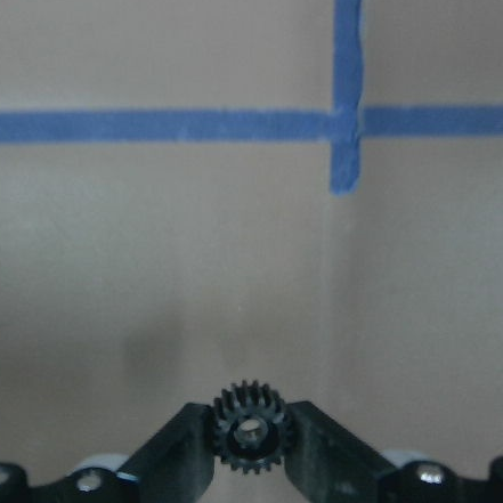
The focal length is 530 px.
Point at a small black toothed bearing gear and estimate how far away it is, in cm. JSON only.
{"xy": [253, 435], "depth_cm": 14.3}
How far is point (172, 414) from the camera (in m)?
0.195
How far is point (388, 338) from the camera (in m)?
0.193
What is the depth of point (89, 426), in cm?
19.4
